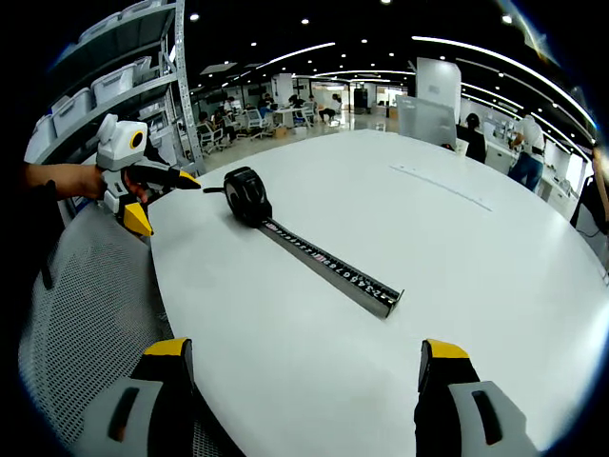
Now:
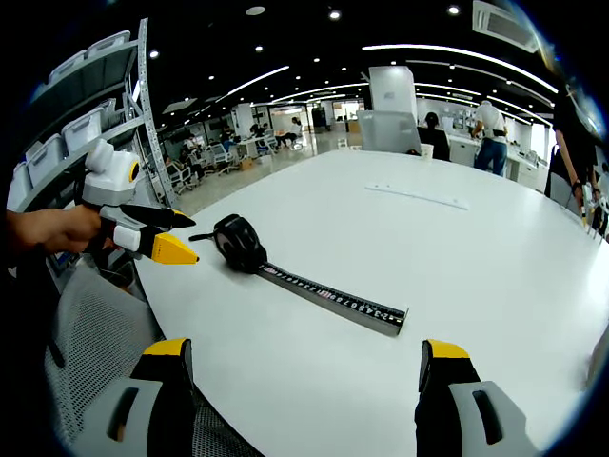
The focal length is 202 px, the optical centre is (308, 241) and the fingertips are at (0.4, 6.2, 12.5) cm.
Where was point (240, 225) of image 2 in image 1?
[248, 176]
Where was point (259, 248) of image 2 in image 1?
[265, 203]
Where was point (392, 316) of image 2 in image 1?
[384, 294]
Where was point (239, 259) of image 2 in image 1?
[243, 210]
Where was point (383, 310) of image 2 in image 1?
[376, 286]
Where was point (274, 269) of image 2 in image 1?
[275, 226]
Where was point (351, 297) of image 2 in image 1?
[346, 266]
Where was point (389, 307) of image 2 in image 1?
[383, 285]
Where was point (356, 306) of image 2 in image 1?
[348, 276]
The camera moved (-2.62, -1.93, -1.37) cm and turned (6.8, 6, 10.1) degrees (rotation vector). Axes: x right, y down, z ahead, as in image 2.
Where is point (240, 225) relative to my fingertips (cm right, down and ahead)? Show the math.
Same point in image 1: (248, 176)
Lens distortion: too large to triangulate
Depth by eye ≈ 29.5 cm
Right of the camera ≈ -10.4 cm
Down from the camera ≈ -2.6 cm
Offset = (right, down, depth) - fingertips = (-10.4, -2.6, 29.5) - (0.4, 6.2, 12.5) = (-10.8, -8.8, 17.0) cm
Is that point where the fingertips would close? no
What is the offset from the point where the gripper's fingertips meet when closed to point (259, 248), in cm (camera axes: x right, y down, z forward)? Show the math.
Same point in image 1: (265, 203)
Lens distortion: small
Without the rotation = (265, 203) rotated by (-6.8, -6, -10.1) degrees = (239, 237)
Parallax in x = 239 - 259 = -20 px
Pixels from centre = 239 - 308 = -69 px
Depth = (focal length × move right - pixels from centre × move ahead) / parallax = (202 × (-2.62) - (-69) × (-1.37)) / (-20) = (-529.24 - 94.53) / (-20) = -623.77 / (-20) = 31.2 cm
Right of the camera ≈ -7.8 cm
Down from the camera ≈ 1.1 cm
Offset = (right, down, depth) - fingertips = (-7.8, 1.1, 31.2) - (0.4, 6.2, 12.5) = (-8.2, -5.1, 18.7) cm
Is that point where the fingertips would close? no
